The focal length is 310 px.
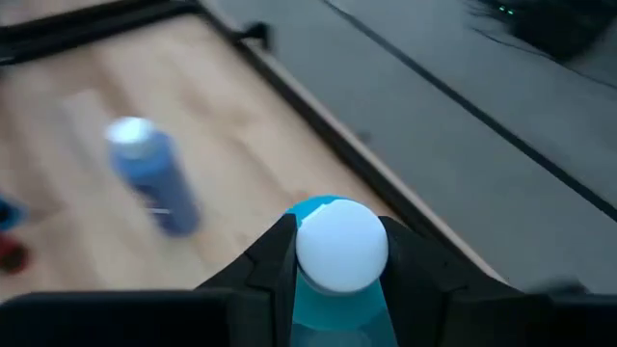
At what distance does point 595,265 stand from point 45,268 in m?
1.828

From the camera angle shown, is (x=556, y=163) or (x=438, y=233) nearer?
(x=438, y=233)

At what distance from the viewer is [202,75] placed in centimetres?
51.1

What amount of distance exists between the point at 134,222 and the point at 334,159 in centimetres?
26.6

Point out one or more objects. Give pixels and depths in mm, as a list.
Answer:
- white cap (343, 240): 85 mm

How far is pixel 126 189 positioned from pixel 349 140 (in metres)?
0.300

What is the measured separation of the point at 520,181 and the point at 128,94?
1.703 metres

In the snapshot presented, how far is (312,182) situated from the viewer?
1.385ft

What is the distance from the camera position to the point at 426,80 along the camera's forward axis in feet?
6.237

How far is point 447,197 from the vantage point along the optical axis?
1.454 metres

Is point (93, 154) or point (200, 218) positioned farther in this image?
point (93, 154)

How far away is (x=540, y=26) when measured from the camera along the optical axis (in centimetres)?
162.3

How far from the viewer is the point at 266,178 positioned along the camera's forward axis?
41.7cm

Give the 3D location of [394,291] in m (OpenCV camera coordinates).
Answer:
(0.024, 0.032, 0.087)

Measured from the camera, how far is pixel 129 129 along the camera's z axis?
0.239 metres

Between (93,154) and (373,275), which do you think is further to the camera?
(93,154)

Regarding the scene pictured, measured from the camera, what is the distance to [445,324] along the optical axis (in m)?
0.061

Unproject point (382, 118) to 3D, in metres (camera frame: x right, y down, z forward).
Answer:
(0.405, -0.313, 1.717)
